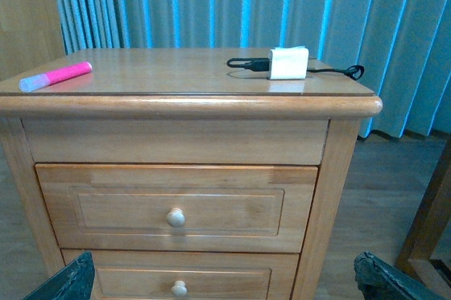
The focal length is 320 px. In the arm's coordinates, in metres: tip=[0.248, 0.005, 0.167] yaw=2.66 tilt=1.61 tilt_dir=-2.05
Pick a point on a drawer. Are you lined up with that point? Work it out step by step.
Drawer: at (213, 282)
Going straight down, the gripper lands: below the image
Error right in the image ≈ 0.015 m
Error up in the image ≈ 0.317 m
Image right, in the arm's axes = (cos(yaw), sin(yaw)) = (cos(2.66), sin(2.66)) = (-0.886, 0.463)
Image up, in the arm's axes = (-sin(yaw), cos(yaw)) = (-0.463, -0.886)
Move = error right × image right + error up × image up = 0.015 × (-0.886, 0.463) + 0.317 × (-0.463, -0.886) = (-0.160, -0.274) m
New position = tip + move = (0.248, 0.005) + (-0.160, -0.274) = (0.088, -0.269) m
Length of the move = √((-0.160)² + (-0.274)²) = 0.317 m
Lined up (within 0.02 m)? 0.317 ≥ 0.02, so no
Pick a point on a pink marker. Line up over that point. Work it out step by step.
Pink marker: at (29, 84)
Going straight down, the gripper lands: below the image
Error right in the image ≈ -0.201 m
Error up in the image ≈ 0.308 m
Image right, in the arm's axes = (cos(yaw), sin(yaw)) = (cos(2.66), sin(2.66)) = (-0.886, 0.463)
Image up, in the arm's axes = (-sin(yaw), cos(yaw)) = (-0.463, -0.886)
Move = error right × image right + error up × image up = -0.201 × (-0.886, 0.463) + 0.308 × (-0.463, -0.886) = (0.035, -0.366) m
New position = tip + move = (0.248, 0.005) + (0.035, -0.366) = (0.283, -0.361) m
Length of the move = √(0.035² + (-0.366)²) = 0.368 m
Lined up before the move (within 0.02 m)? 0.368 ≥ 0.02, so no
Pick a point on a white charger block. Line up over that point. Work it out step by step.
White charger block: at (288, 63)
Going straight down, the gripper lands: below the image
Error right in the image ≈ 0.113 m
Error up in the image ≈ 0.357 m
Image right, in the arm's axes = (cos(yaw), sin(yaw)) = (cos(2.66), sin(2.66)) = (-0.886, 0.463)
Image up, in the arm's axes = (-sin(yaw), cos(yaw)) = (-0.463, -0.886)
Move = error right × image right + error up × image up = 0.113 × (-0.886, 0.463) + 0.357 × (-0.463, -0.886) = (-0.265, -0.264) m
New position = tip + move = (0.248, 0.005) + (-0.265, -0.264) = (-0.017, -0.259) m
Length of the move = √((-0.265)² + (-0.264)²) = 0.374 m
Lined up before the move (within 0.02 m)? 0.374 ≥ 0.02, so no
